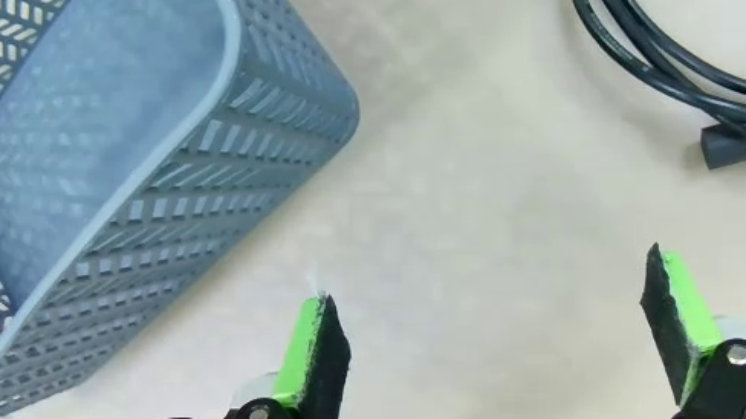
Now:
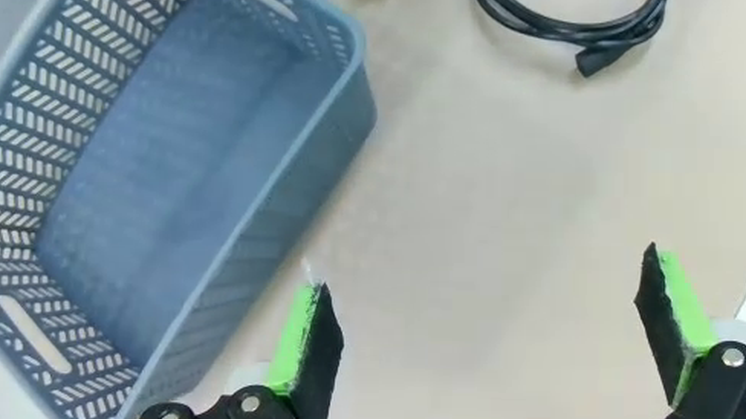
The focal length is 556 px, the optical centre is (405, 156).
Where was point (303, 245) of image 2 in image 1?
[216, 277]
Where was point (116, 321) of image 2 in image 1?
[18, 278]
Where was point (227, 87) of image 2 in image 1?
[177, 26]
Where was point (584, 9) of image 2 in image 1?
[739, 48]
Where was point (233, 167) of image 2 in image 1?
[158, 140]
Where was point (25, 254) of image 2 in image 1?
out of view
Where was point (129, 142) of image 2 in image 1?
[63, 69]
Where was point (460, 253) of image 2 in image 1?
[417, 371]
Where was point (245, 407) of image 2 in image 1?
on the gripper
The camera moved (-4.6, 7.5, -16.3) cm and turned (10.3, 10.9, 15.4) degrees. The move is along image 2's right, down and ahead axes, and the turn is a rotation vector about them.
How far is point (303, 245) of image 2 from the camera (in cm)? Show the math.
Same point in image 1: (216, 277)
Lens distortion: too large to triangulate
Depth by eye: about 39.8 cm
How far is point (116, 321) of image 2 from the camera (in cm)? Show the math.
Same point in image 1: (18, 278)
Lens distortion: too large to triangulate
Depth by eye: about 39.8 cm
